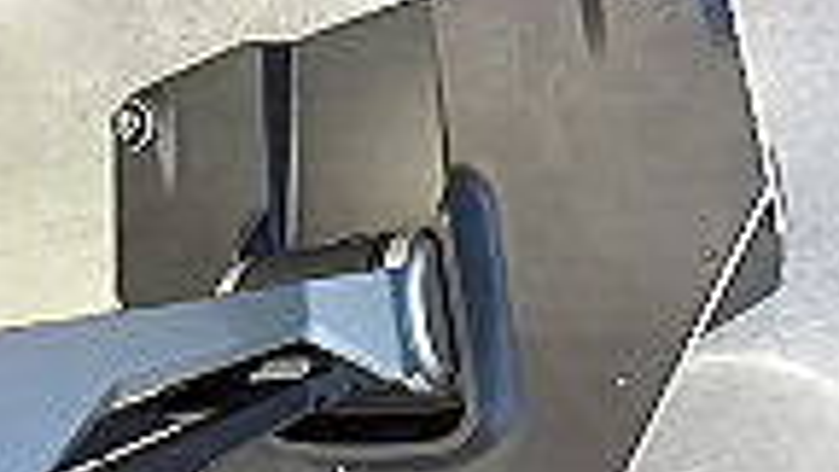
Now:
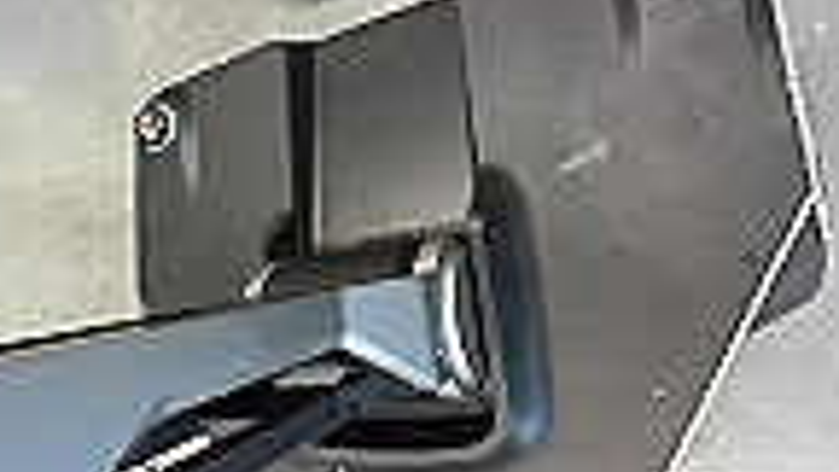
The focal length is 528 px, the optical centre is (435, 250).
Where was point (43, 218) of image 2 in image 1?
[24, 218]
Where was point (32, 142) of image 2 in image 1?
[10, 141]
